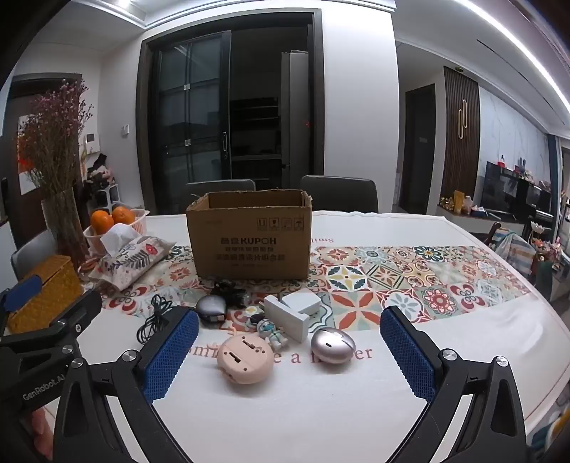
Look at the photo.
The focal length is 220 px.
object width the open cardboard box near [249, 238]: 0.22 m.
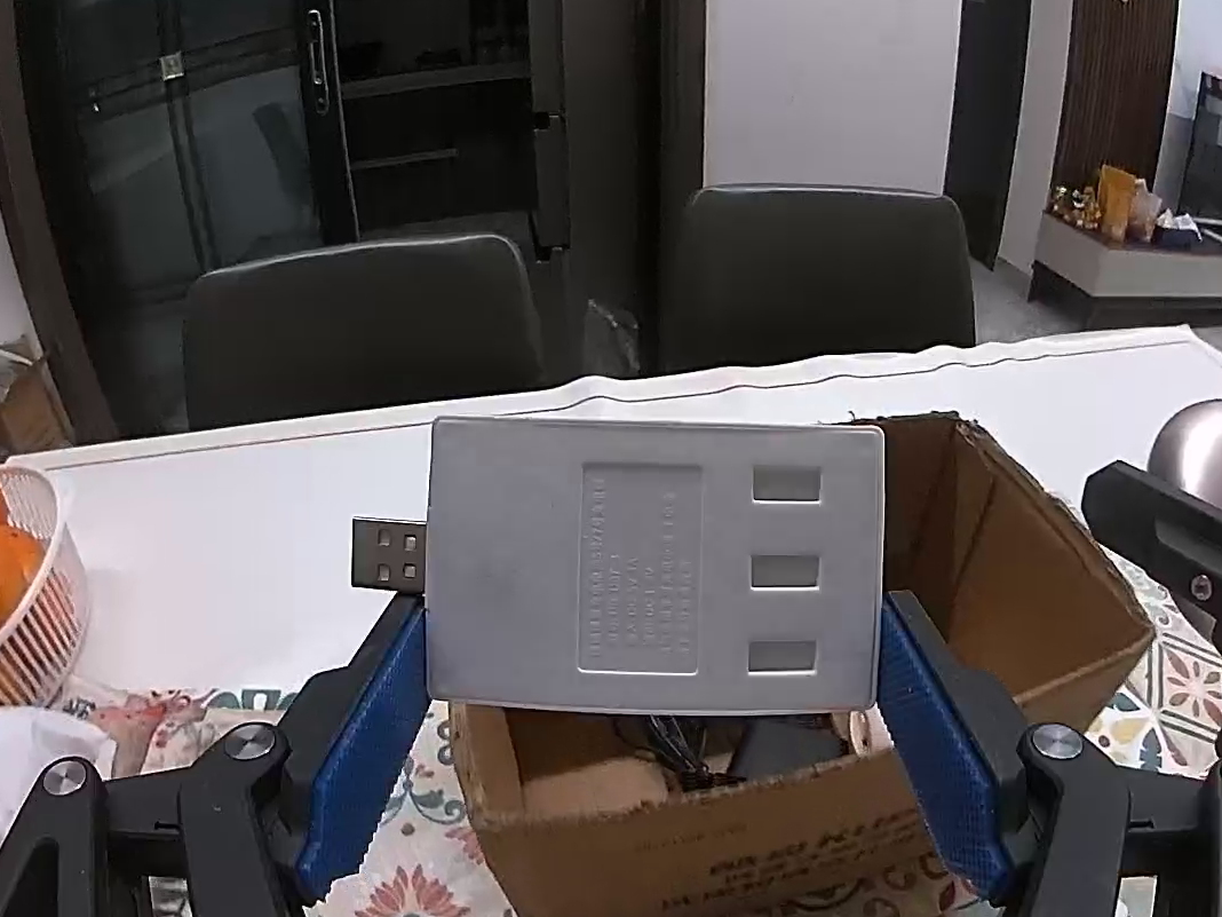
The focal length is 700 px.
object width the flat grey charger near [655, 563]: 0.05 m.
